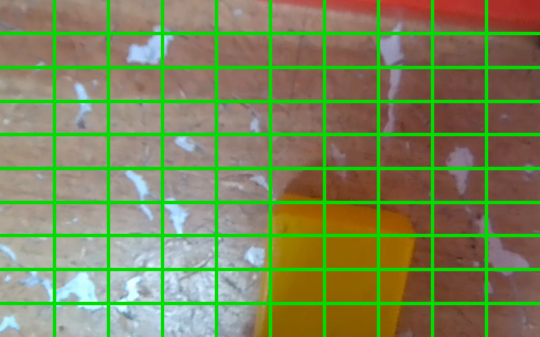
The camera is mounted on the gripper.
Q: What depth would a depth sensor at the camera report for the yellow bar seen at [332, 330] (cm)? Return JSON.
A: {"answer_cm": 7.8}
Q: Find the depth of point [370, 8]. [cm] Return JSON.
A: {"answer_cm": 7.2}
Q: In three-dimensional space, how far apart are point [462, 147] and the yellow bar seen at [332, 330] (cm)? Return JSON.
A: {"answer_cm": 4.6}
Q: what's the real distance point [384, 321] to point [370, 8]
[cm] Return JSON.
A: {"answer_cm": 5.7}
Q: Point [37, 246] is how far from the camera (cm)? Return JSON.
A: {"answer_cm": 10.8}
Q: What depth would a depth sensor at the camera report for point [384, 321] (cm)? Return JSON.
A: {"answer_cm": 7.6}
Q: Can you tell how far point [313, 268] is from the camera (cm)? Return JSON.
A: {"answer_cm": 7.6}
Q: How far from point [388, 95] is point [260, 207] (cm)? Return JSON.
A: {"answer_cm": 3.7}
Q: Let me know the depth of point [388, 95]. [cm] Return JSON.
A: {"answer_cm": 8.3}
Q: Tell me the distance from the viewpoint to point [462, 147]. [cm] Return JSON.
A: {"answer_cm": 8.2}
